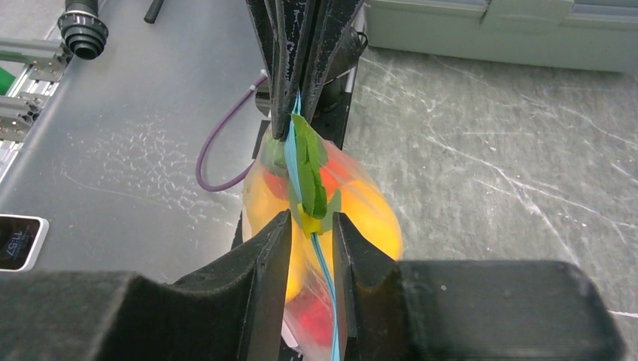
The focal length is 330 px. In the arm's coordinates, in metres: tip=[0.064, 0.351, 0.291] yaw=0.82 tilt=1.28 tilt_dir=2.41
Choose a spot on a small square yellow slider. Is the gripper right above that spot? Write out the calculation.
Small square yellow slider: pixel (311, 223)
Going straight down, the gripper lands at: (312, 219)
Offset right in the image ≈ 0.000 m
Offset up in the image ≈ -0.001 m
Image right, in the arm's axes = (cos(yaw), sin(yaw)) = (cos(0.82), sin(0.82)) = (0.682, 0.731)
Image up, in the arm's axes = (-sin(yaw), cos(yaw)) = (-0.731, 0.682)
Move = offset right · image right + offset up · image up = 0.000 · (0.682, 0.731) + (-0.001) · (-0.731, 0.682) = (0.001, -0.001) m
New position = tip + move = (0.064, 0.351) + (0.001, -0.001) = (0.065, 0.350) m
Distance to move = √(0.001² + (-0.001)²) = 0.001 m
Lined up (within 0.02 m)? 0.001 < 0.02, so yes
